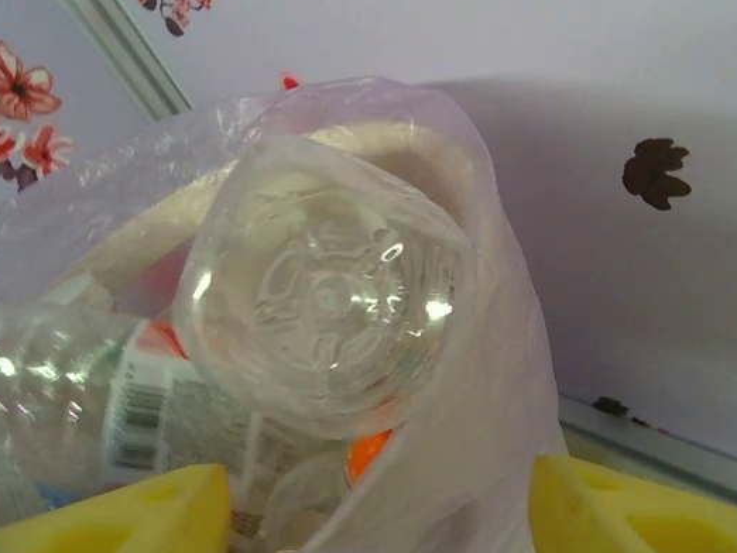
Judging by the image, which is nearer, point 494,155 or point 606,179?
point 606,179

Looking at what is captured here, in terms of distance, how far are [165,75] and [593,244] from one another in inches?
17.48

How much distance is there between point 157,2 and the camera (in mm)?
466

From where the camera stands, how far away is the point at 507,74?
0.282 meters

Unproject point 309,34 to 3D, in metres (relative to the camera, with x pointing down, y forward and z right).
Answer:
(-0.162, 0.365, -0.039)

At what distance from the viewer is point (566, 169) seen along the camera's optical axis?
0.981 ft

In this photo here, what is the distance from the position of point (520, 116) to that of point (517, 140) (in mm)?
16

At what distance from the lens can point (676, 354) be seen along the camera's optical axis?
34.1 centimetres

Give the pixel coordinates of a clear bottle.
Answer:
(322,292)

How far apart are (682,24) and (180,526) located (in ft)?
0.787

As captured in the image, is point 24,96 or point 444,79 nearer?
point 444,79

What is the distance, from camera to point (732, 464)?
1.184ft

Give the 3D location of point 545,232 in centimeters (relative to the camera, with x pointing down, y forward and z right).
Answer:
(-2.8, 34.6, 11.2)

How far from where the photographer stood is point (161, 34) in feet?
1.646

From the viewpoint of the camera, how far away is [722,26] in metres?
0.202

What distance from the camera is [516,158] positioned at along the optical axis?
0.320 m

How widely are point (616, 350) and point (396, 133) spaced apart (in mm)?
264

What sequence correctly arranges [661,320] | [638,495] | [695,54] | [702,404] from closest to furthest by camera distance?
1. [638,495]
2. [695,54]
3. [661,320]
4. [702,404]
